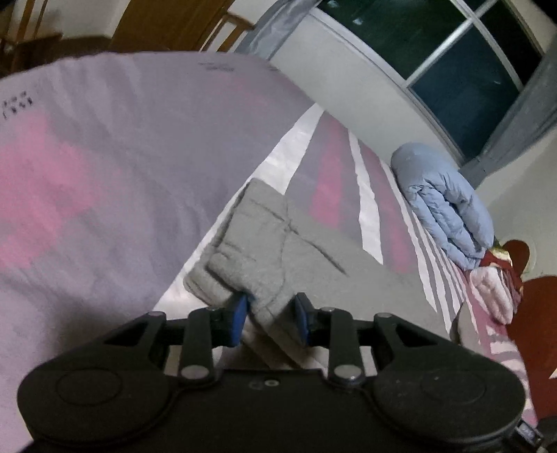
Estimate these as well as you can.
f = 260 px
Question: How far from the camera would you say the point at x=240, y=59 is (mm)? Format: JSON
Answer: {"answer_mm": 746}

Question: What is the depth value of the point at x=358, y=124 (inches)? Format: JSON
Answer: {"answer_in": 60.5}

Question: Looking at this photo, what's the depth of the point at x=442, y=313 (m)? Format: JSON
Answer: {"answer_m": 0.467}

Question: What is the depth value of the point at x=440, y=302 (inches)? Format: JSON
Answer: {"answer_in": 19.3}

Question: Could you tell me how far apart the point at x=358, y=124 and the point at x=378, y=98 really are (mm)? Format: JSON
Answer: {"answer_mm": 235}

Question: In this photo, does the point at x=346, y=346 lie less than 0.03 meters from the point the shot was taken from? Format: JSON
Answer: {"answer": false}

